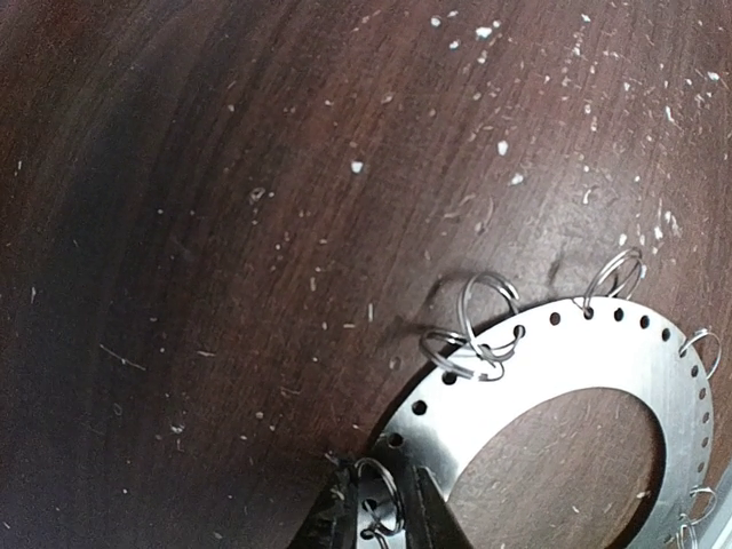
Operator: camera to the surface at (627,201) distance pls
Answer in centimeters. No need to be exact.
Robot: 10 cm
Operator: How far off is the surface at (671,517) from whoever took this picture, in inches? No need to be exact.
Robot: 4 in
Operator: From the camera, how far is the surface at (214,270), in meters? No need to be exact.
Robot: 0.10 m
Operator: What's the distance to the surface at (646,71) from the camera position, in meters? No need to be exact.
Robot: 0.10 m
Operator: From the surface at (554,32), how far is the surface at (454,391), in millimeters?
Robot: 120 mm
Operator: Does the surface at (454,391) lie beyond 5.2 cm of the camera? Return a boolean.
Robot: true
